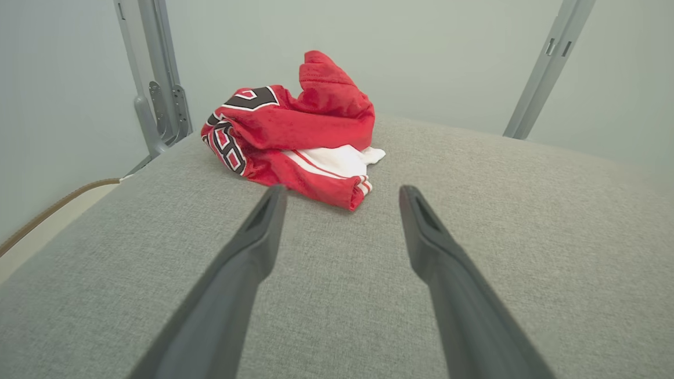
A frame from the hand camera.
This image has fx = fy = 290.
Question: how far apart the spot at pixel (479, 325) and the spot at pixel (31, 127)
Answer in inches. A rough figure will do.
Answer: My estimate is 26 inches.

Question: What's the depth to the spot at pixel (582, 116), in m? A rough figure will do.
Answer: About 0.75 meters from the camera.

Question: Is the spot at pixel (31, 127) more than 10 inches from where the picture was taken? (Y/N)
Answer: Y.

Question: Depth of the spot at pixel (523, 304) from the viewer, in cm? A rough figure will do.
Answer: Estimated at 20 centimeters.

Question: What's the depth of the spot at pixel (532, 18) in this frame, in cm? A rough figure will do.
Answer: I'd estimate 62 centimeters.

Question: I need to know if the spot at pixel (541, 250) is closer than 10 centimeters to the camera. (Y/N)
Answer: N.

